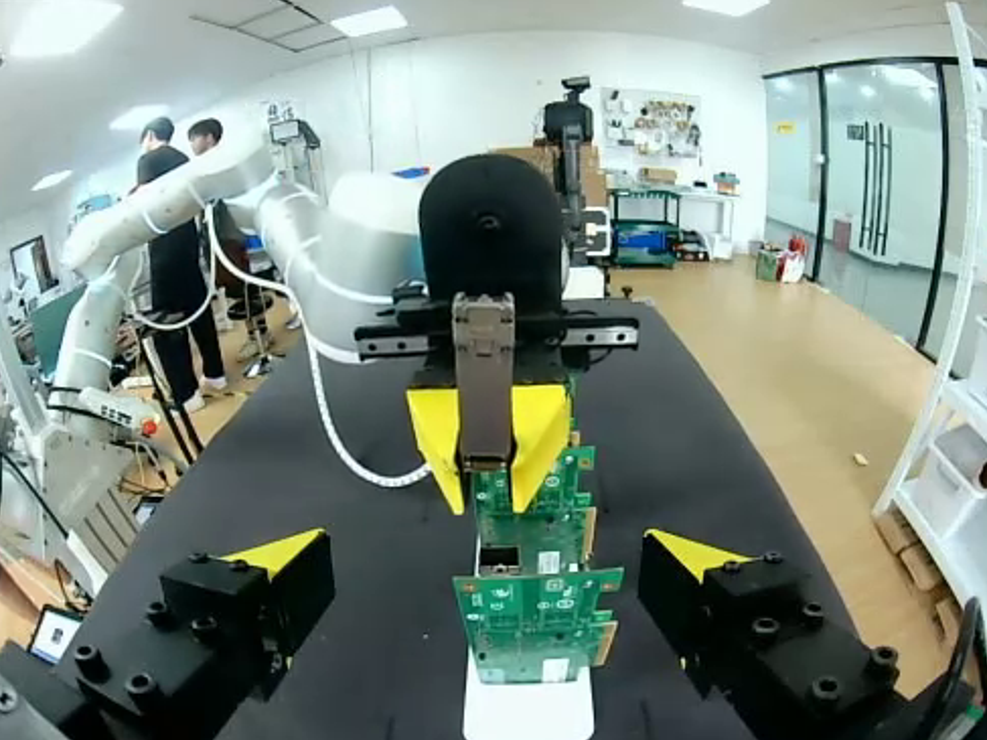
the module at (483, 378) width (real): 1.3 centimetres
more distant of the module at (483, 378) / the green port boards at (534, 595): The green port boards
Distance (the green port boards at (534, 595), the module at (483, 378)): 9.8 centimetres
